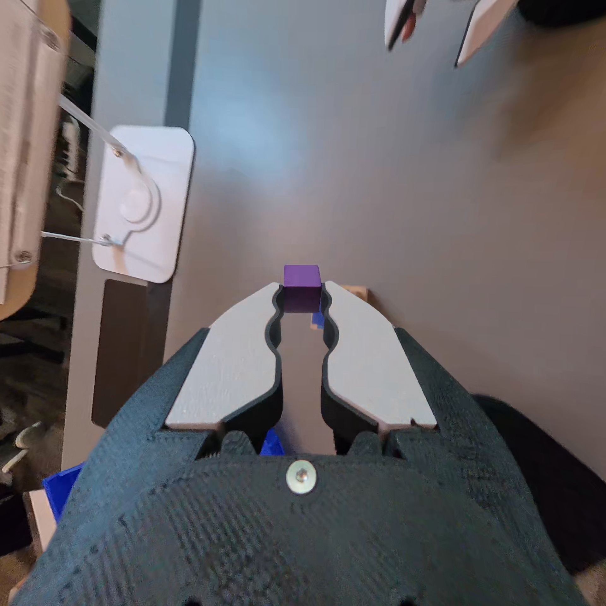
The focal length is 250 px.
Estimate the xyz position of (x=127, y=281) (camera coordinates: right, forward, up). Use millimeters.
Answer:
(-283, 411, 35)

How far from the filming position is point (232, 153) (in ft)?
1.148

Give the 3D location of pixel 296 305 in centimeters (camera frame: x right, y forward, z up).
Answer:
(-0.4, 14.3, -0.1)

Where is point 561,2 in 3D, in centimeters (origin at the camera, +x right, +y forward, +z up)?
(23.5, 23.1, 27.3)

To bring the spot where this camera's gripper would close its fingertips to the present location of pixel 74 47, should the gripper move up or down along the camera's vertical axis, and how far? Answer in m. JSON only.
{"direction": "up", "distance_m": 1.363}

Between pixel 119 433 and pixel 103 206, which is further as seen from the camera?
pixel 103 206

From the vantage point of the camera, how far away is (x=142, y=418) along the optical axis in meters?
0.064

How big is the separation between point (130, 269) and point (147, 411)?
41.7 cm

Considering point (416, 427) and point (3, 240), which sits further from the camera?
point (3, 240)

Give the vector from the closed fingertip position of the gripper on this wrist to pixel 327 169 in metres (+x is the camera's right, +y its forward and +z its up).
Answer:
(0.031, 0.170, 0.156)

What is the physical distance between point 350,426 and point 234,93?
434 millimetres

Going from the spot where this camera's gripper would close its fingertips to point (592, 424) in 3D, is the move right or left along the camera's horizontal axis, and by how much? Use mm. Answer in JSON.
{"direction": "right", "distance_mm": 286}

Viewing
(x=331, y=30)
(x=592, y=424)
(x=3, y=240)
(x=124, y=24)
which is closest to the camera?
(x=3, y=240)

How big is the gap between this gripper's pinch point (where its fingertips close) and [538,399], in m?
0.291

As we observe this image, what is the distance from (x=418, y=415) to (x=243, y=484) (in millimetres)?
45

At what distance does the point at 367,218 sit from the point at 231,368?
0.274 m

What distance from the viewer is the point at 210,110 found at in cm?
35.7

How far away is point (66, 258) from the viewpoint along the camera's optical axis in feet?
4.725

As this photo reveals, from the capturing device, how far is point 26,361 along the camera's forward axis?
62.16 inches

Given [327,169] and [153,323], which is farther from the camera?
[153,323]

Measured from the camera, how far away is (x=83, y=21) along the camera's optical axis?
4.435 ft

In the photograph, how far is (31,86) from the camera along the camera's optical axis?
0.221 meters

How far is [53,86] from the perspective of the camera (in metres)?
0.227

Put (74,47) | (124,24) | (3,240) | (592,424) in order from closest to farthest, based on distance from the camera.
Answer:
(3,240) < (592,424) < (124,24) < (74,47)

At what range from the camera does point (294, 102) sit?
32.3 cm

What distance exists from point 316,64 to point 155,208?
289mm

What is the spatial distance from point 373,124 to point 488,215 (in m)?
0.165
